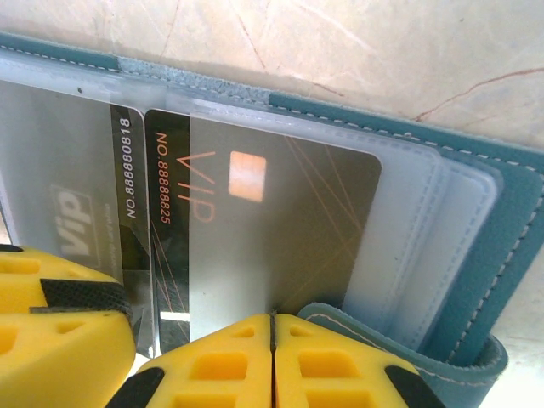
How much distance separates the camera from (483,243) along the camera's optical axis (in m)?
0.062

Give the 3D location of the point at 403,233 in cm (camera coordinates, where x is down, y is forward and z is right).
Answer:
(0.6, 6.7, 2.7)

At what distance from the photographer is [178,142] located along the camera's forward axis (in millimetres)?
76

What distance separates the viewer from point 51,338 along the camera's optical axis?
0.223 ft

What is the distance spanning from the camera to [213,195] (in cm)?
7.9

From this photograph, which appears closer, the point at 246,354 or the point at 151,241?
the point at 246,354

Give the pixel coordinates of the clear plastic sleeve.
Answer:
[408, 212]

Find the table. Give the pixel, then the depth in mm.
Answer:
[340,51], 66 mm

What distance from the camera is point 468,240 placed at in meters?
0.063

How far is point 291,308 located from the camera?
3.40 inches

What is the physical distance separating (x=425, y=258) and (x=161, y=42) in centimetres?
7.8

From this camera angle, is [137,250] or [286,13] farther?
[137,250]

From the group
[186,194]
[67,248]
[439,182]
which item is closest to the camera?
[439,182]

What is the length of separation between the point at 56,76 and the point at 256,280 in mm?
72

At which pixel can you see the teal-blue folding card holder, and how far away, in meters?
[510, 254], 0.061 meters

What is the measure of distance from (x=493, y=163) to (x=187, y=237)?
69 millimetres

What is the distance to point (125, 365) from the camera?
0.083 meters

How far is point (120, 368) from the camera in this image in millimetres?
81

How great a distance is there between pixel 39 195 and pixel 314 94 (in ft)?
0.286

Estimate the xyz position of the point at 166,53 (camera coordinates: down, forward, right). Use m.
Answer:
(-0.037, 0.081, -0.025)
